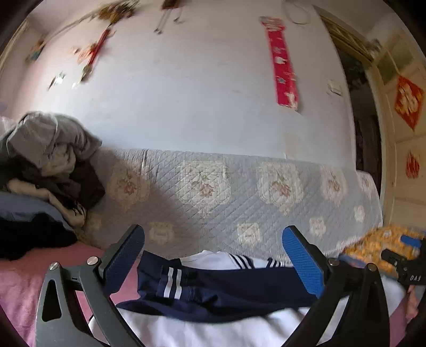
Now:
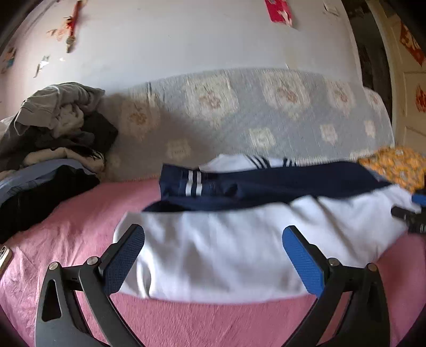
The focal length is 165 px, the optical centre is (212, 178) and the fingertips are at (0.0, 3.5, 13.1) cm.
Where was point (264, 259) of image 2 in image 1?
out of view
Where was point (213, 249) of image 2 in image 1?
out of view
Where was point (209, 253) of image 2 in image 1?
out of view
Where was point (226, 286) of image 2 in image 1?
out of view
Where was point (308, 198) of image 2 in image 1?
[288, 310]
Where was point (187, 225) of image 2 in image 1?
[162, 331]
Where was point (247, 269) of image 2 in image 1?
out of view
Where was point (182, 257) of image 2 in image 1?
out of view
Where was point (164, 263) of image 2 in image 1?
out of view
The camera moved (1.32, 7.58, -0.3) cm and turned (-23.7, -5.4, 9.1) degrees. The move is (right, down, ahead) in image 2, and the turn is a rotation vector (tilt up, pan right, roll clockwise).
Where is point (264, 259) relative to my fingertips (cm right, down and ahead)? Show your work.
Match in image 1: out of view, so can't triangulate
Depth ~ 17.2 cm
Right of the camera ~ 6.2 cm
Down from the camera ~ 9.5 cm
Offset = (right, down, depth) - fingertips = (6.2, 9.5, 17.2) - (0.0, 3.5, 13.1) = (6.2, 6.0, 4.1) cm
Would closing now pinch that exact spot? no
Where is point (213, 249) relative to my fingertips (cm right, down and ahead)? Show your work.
Match in image 1: out of view, so can't triangulate
Depth ~ 19.1 cm
Right of the camera ~ 0.1 cm
Down from the camera ~ 8.8 cm
Offset = (right, down, depth) - fingertips = (0.1, 8.8, 19.1) - (0.0, 3.5, 13.1) = (0.1, 5.3, 6.0) cm
Would closing now pinch that exact spot? no
